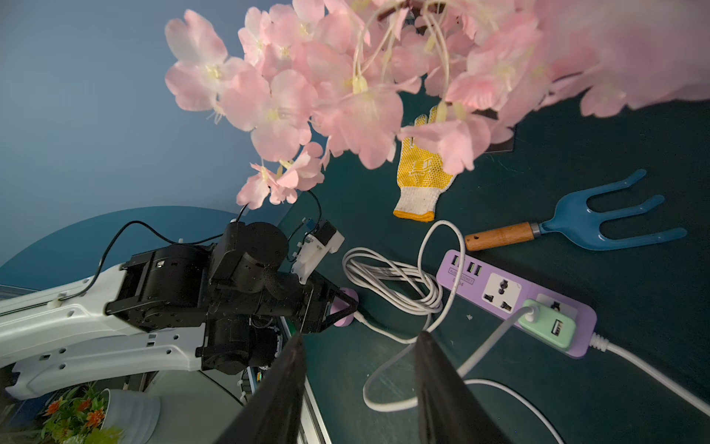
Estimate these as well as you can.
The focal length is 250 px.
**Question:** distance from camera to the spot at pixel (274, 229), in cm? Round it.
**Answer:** ~28 cm

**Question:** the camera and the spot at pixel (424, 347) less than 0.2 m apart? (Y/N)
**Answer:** Y

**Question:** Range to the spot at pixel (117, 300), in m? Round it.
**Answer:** ~0.26 m

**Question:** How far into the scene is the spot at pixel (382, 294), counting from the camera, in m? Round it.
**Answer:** ~0.40 m

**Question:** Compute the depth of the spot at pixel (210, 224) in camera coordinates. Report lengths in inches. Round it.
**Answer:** ~26 in

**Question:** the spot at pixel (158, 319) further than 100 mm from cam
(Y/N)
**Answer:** Y

